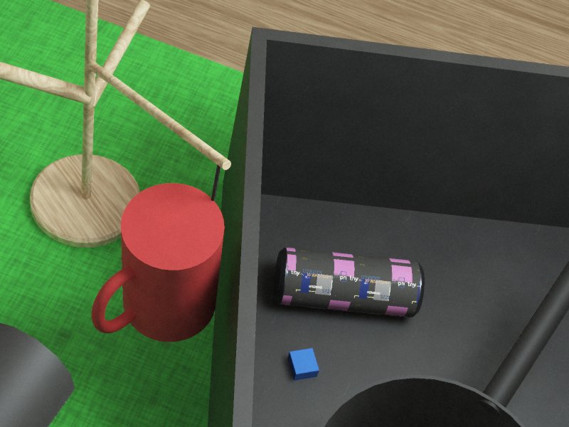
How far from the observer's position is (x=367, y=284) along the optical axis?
3.481ft

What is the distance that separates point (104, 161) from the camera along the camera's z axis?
1142 millimetres

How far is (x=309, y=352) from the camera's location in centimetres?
105.2

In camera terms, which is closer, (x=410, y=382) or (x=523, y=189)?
(x=410, y=382)

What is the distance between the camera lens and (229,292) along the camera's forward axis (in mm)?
928

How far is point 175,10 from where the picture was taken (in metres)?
2.318

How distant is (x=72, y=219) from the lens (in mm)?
1097

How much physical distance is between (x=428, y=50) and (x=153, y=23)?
1.354m

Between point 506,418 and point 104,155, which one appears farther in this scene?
point 104,155

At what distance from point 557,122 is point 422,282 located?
192 millimetres

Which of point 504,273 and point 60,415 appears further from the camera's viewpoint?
point 504,273

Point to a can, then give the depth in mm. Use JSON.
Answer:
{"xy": [348, 282], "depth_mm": 1059}

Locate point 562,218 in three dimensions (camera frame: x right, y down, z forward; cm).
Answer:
(28.3, 0.5, 118.8)

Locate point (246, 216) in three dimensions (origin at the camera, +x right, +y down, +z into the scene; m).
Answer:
(-0.029, 0.002, 0.876)

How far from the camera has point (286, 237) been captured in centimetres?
113.8

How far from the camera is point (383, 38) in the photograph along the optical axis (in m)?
2.363

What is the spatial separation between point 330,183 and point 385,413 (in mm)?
262

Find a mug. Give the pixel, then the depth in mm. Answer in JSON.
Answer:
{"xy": [166, 264], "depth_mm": 841}

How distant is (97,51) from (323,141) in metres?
0.298
